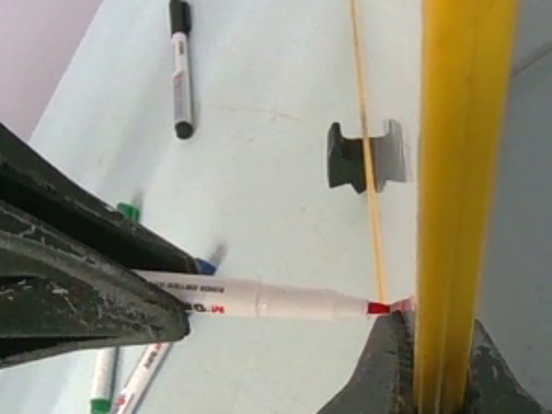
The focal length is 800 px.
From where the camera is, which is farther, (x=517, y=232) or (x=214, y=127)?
(x=214, y=127)

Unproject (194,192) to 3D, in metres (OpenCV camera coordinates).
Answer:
(-0.046, -0.008, 0.501)

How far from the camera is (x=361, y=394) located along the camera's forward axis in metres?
0.101

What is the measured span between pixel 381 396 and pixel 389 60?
318 millimetres

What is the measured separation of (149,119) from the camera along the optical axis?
59.0cm

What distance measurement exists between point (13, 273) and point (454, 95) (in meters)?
0.170

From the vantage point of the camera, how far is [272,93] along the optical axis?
47.5cm

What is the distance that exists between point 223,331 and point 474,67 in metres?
0.363

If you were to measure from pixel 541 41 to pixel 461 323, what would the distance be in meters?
0.263

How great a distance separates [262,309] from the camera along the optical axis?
216 millimetres

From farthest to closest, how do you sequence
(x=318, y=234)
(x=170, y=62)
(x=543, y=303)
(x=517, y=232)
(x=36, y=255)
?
(x=170, y=62) > (x=318, y=234) > (x=517, y=232) > (x=543, y=303) > (x=36, y=255)

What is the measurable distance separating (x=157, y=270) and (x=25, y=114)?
64.3 centimetres

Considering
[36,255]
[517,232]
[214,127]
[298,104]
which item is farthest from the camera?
[214,127]

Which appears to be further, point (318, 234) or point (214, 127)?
point (214, 127)

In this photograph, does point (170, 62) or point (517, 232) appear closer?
point (517, 232)

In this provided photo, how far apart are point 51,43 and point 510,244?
0.622m

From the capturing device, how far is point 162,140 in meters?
0.564

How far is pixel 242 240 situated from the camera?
0.439m

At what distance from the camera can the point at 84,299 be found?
217 mm

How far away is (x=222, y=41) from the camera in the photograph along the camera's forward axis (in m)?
0.553

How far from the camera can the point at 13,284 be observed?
21.6cm

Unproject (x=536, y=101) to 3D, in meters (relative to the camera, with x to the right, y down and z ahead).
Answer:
(0.105, -0.043, 0.312)

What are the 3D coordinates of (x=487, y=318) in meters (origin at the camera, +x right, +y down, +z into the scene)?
(0.079, 0.042, 0.289)
